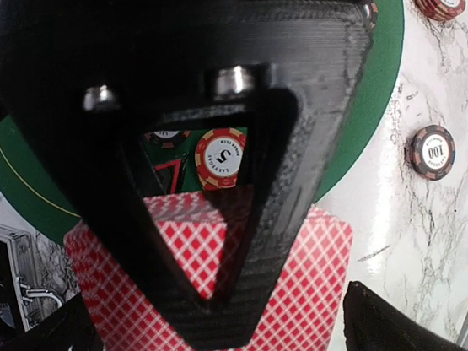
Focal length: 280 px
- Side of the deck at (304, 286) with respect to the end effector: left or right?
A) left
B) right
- B) right
